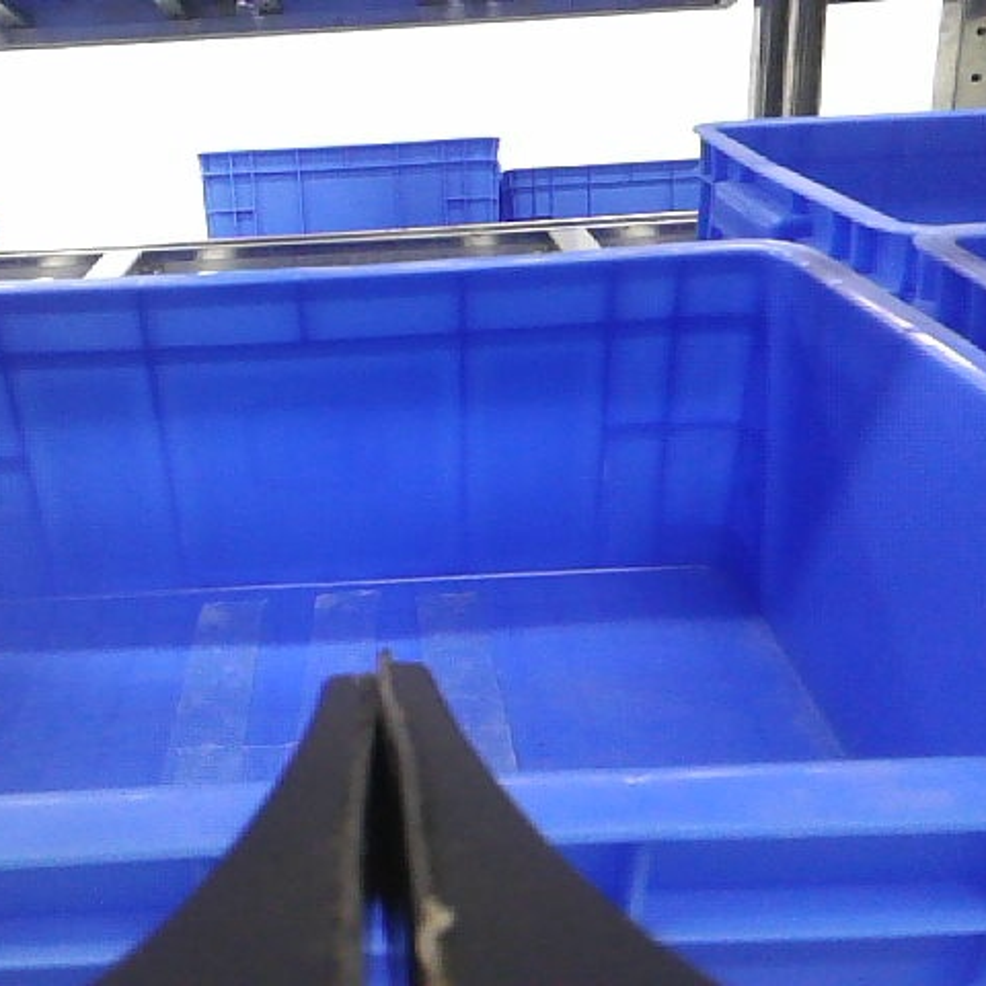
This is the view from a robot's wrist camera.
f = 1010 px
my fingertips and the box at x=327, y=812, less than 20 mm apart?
No.
